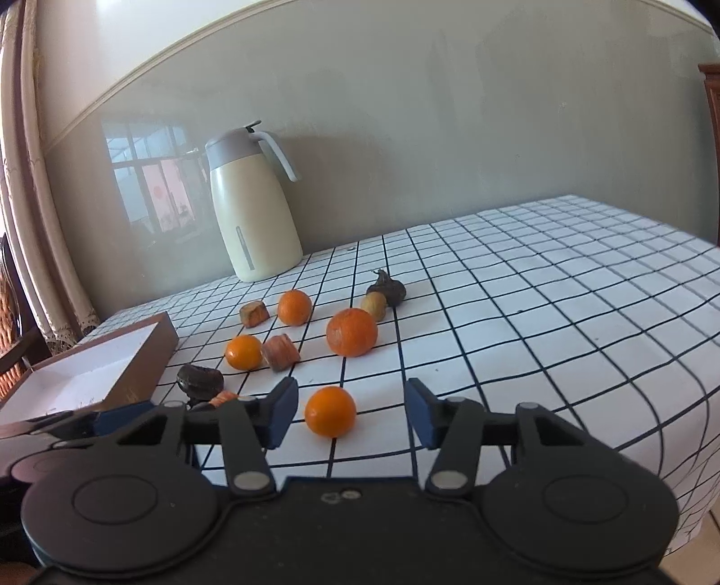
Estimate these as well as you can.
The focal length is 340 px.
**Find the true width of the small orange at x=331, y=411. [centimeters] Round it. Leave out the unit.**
3

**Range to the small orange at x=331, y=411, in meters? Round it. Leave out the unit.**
0.18

